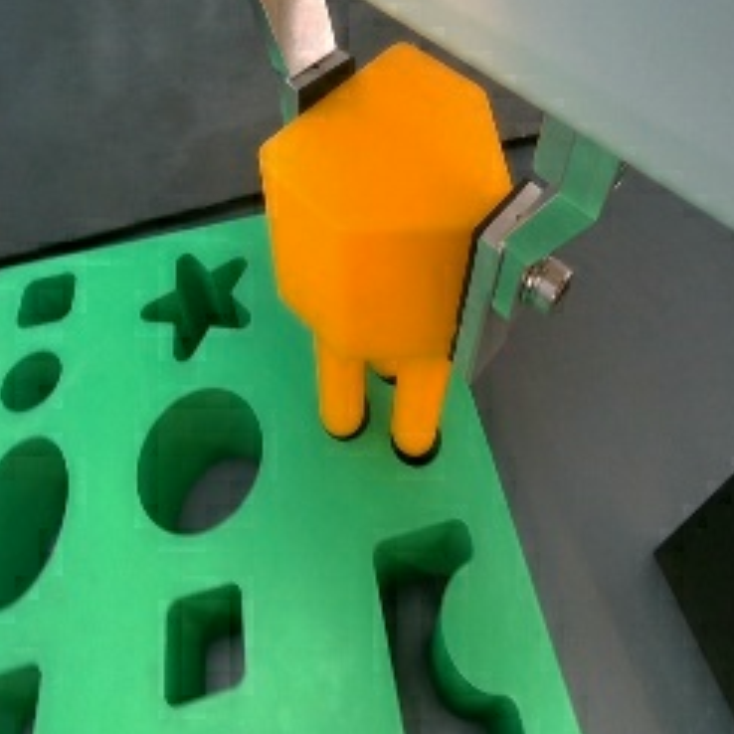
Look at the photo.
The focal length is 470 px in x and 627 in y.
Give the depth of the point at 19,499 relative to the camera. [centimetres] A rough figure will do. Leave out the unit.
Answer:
21
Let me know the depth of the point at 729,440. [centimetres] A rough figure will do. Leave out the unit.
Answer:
26
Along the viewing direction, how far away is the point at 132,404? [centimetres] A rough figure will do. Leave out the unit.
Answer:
21
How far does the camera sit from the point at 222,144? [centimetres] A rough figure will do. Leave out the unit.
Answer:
33
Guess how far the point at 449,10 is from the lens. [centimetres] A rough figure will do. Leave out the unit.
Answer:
8
